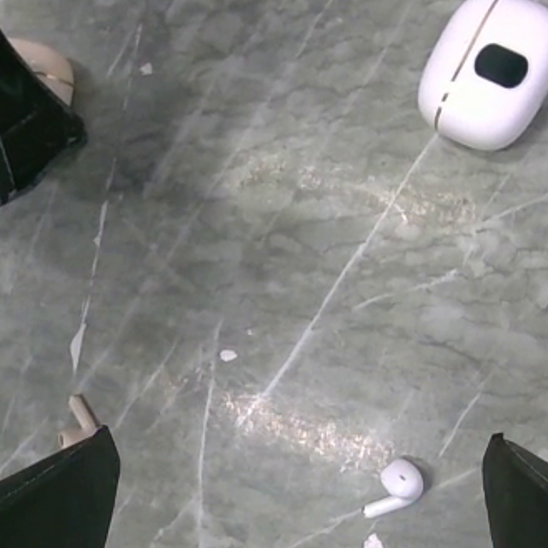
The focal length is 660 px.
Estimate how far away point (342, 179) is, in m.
0.278
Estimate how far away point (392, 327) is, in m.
0.274
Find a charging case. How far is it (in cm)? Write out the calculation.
Location: (495, 62)
Edge pixels: (438, 43), (545, 96)
Apparent span = √((545 - 438)² + (96 - 43)²) = 119 px
True span ≈ 4.4 cm
Distance from the camera = focal length · true span / apparent span = 660 · 4.4 / 119 = 24.4 cm
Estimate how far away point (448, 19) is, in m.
0.259
